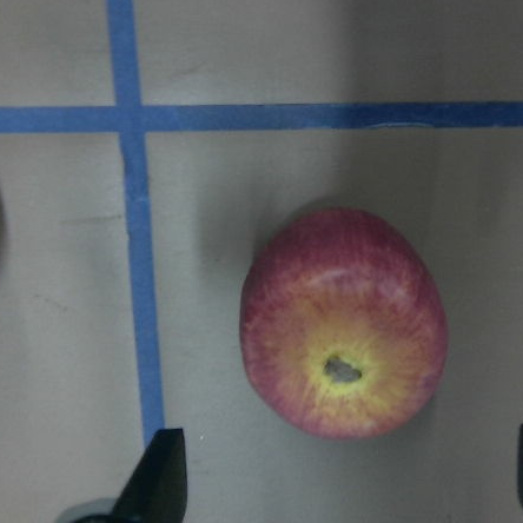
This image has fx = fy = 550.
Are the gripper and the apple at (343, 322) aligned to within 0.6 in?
No.

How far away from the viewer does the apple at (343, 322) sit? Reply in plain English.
The depth of the apple at (343, 322) is 6.7 in.

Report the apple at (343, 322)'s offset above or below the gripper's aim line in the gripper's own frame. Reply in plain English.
The up/down move of the end effector in its own frame that lines it up with the apple at (343, 322) is 1.2 in up.

